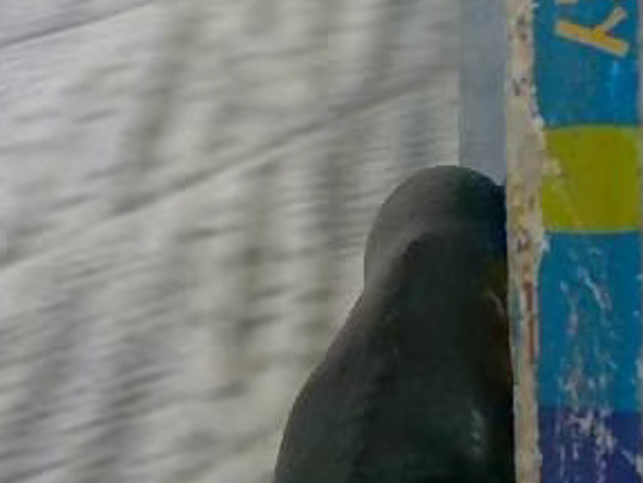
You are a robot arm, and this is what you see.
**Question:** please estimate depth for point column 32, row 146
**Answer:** 35.7 centimetres.

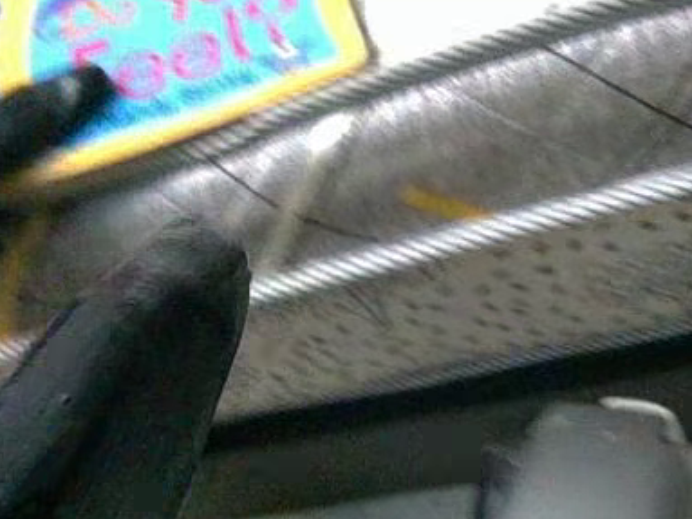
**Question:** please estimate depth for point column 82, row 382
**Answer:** 6.6 centimetres.

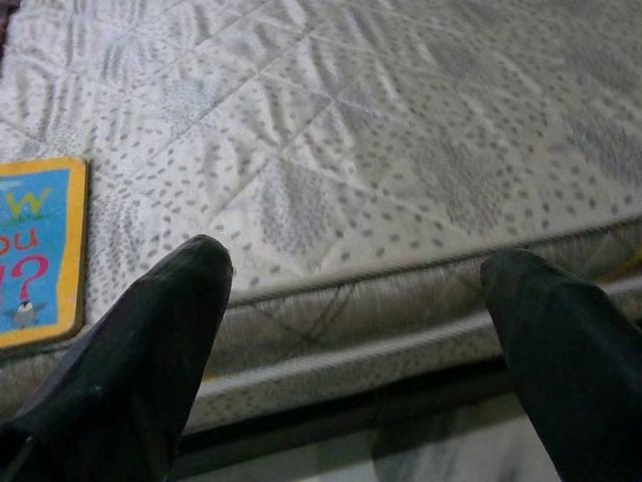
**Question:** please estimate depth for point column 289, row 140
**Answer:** 39.5 centimetres.

